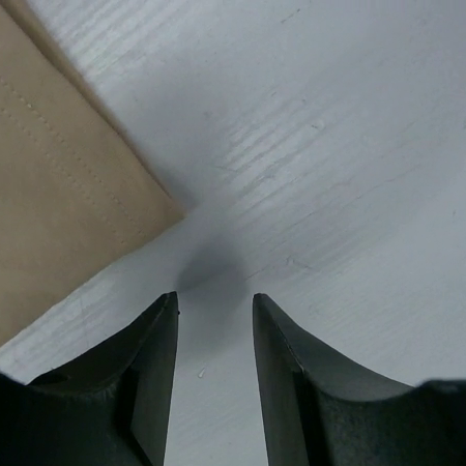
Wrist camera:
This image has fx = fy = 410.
Question: Measure the gap from the fingertips to the tan cloth at pixel <13, 194>. No need to be exact. Tell me briefly.
Answer: Around 8 cm, I'd say.

